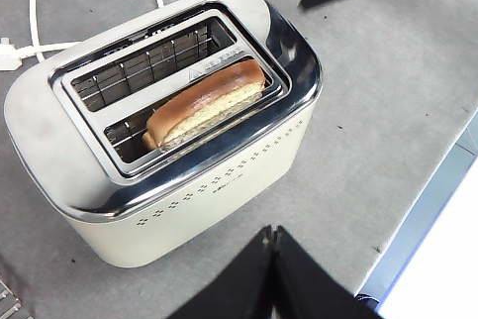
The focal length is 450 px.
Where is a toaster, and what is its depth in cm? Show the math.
Location: (79, 109)
Edge pixels: (43, 192), (304, 41)
Size in the image = sqrt((304 - 43)^2 + (192 - 41)^2) = 302 px
Real size ≈ 24.5 cm
Distance from the camera = focal length * real size / size in the image = 450 * 24.5 / 302 = 36.5 cm
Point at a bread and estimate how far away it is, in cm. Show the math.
Location: (236, 85)
Edge pixels: (142, 138), (263, 71)
Size in the image = sqrt((263 - 142)^2 + (138 - 71)^2) = 138 px
Real size ≈ 10.5 cm
Distance from the camera = focal length * real size / size in the image = 450 * 10.5 / 138 = 34.2 cm
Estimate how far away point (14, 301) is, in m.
0.45
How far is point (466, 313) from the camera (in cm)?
50.7
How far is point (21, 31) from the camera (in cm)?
59.3
